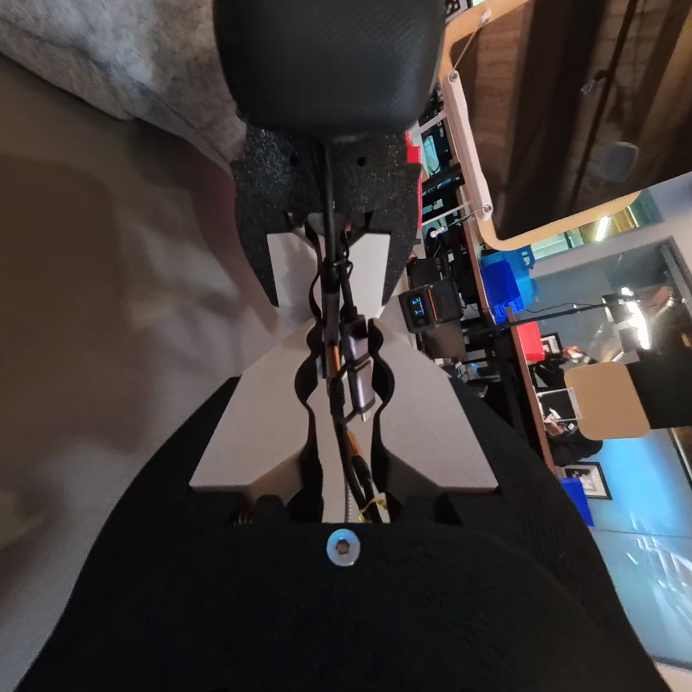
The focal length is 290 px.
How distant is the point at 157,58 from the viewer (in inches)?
6.06

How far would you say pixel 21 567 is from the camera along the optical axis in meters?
0.102

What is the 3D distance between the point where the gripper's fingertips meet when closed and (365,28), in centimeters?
11.2

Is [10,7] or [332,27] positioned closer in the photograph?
[332,27]

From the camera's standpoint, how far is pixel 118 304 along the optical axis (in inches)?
5.73

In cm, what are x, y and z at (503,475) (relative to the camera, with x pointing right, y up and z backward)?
(3.6, -2.9, -6.6)

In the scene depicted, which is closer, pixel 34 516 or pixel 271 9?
pixel 271 9

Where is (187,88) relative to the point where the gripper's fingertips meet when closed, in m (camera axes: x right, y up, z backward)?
(-0.091, 0.135, -0.014)

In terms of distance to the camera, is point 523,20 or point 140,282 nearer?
point 140,282

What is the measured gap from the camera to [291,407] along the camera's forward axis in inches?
3.30

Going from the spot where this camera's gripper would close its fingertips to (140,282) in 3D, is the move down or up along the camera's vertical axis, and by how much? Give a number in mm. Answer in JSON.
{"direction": "up", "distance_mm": 21}

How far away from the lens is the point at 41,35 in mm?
136

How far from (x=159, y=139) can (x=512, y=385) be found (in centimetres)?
174.5

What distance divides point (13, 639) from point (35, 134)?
0.656 ft

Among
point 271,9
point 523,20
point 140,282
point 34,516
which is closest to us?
point 271,9

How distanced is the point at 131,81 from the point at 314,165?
13.1 centimetres

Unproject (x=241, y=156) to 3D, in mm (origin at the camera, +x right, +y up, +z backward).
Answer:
(-68, 124, -190)

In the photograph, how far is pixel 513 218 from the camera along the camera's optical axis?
47.0 cm

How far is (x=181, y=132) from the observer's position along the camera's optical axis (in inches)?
7.40

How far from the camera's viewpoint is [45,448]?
0.373 feet

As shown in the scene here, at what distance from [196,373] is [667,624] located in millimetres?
4340

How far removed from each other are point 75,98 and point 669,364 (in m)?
1.789

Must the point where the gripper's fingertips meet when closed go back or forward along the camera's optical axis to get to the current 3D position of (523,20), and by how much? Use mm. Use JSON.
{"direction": "forward", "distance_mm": 2176}

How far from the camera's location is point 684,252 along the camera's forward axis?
2.912m

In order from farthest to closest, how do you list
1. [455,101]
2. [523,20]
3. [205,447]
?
[523,20] → [455,101] → [205,447]

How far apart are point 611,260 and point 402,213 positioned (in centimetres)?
441.2

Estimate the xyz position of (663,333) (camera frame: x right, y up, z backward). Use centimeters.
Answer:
(328.5, 12.9, -300.2)
